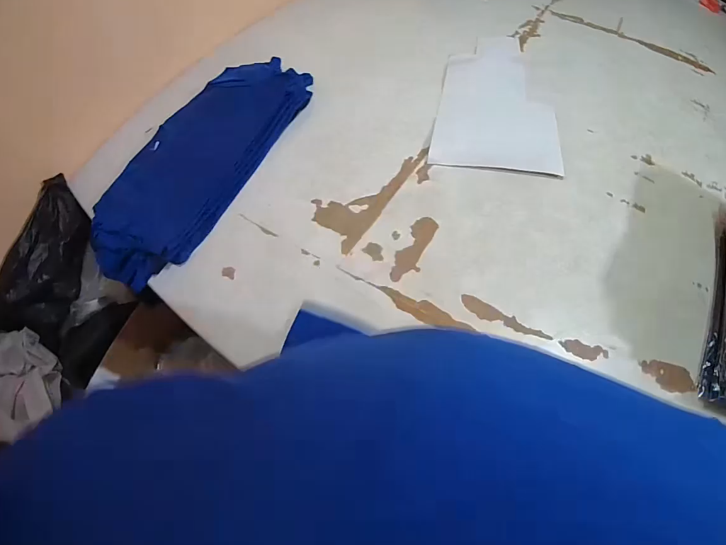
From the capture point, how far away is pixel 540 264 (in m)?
0.569

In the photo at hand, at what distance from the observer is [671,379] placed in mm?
426

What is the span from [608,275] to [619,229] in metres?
0.100

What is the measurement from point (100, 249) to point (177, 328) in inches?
13.01

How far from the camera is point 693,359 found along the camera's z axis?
43.0 centimetres

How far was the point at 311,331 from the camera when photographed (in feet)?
1.830

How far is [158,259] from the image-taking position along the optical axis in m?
0.672

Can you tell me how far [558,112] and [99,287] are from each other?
4.274ft

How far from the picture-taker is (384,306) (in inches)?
22.46

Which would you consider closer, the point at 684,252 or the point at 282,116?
the point at 684,252

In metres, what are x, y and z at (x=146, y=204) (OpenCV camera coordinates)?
(-0.455, -0.132, 0.710)

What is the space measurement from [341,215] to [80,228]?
0.821 metres

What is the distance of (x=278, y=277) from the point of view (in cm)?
63.2

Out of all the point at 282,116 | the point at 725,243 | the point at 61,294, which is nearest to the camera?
the point at 725,243

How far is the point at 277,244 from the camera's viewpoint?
0.664m

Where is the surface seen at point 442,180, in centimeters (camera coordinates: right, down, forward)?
(14.3, -16.7, 68.4)

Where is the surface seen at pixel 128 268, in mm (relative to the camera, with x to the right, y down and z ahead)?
(-477, 1, 682)

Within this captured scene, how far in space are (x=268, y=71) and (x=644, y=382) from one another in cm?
104.8

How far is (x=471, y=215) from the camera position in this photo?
636mm

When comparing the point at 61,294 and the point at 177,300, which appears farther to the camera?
the point at 61,294

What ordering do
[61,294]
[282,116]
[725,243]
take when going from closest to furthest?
1. [725,243]
2. [282,116]
3. [61,294]

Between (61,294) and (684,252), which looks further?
(61,294)

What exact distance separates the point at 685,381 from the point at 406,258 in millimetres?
494
